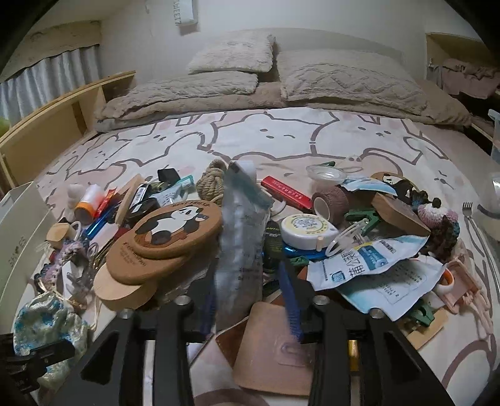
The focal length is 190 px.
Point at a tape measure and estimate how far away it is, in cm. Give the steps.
Location: (308, 230)
Edge pixels: (280, 230), (338, 234)
Apparent size = √((338 - 280)² + (234 - 230)²) = 58 px
Physical size ≈ 5.6 cm
Depth = focal length · physical size / apparent size = 190 · 5.6 / 58 = 18.3 cm
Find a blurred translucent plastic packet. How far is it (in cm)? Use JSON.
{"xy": [241, 225], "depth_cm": 10.7}
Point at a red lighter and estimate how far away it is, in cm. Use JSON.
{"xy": [287, 194], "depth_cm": 23.9}
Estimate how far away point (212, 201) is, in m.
0.213
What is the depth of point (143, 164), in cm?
39.0
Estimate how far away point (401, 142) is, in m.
0.359
